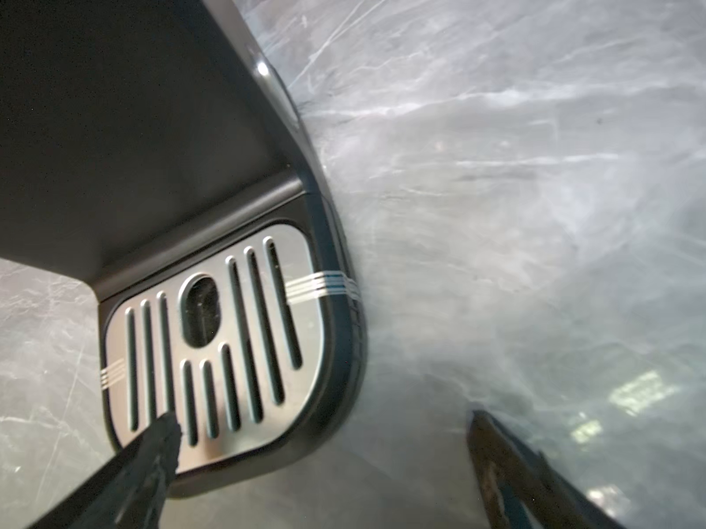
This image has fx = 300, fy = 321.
Operator: Can you confirm the jaws are lined up with the drip tray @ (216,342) to within 3 cm? (Y/N)
Robot: N.
Operator: Please estimate how far the drip tray lies ahead of the gripper tips along its pointing axis. Use centimetres. Leave out the unit.
Robot: 2.4
